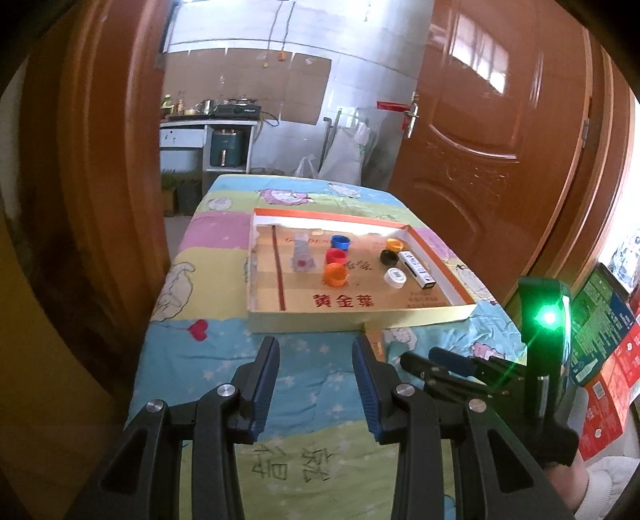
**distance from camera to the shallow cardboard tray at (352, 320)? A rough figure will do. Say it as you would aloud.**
two hundred forty-eight millimetres

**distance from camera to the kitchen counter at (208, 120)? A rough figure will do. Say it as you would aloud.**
one thousand two hundred twenty-three millimetres

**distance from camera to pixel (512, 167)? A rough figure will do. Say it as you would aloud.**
four hundred ninety-eight millimetres

